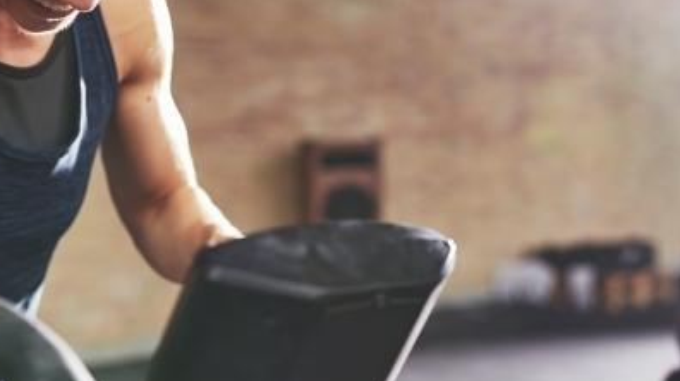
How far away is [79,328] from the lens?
6003 mm

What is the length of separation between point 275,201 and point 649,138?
354cm

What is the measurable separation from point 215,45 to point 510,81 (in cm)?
241

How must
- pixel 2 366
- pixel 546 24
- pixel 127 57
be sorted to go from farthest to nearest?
1. pixel 546 24
2. pixel 127 57
3. pixel 2 366

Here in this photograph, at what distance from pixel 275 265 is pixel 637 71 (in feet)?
26.9

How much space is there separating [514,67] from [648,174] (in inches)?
65.1

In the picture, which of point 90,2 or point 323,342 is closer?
point 323,342

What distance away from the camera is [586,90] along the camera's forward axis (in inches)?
321

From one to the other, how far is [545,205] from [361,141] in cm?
196

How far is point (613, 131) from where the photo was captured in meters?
8.35

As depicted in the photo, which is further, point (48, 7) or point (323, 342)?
point (48, 7)

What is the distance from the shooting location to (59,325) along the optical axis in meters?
5.95

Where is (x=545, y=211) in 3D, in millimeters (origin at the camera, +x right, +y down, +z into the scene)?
(1521, 160, 7950)

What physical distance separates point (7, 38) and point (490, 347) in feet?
17.8

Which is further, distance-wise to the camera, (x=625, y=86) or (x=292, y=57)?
(x=625, y=86)

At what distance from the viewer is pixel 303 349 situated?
0.68 meters

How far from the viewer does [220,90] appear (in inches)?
250

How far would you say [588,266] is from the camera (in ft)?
23.3

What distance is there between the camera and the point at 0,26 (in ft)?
3.75

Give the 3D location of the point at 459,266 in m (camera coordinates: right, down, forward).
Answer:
(0.83, 0.53, 7.48)

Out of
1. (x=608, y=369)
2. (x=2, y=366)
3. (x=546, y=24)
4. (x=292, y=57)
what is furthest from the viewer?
(x=546, y=24)

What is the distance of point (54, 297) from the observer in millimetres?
5914

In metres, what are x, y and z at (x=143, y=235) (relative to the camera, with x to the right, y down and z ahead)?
(-0.21, 0.05, 1.21)
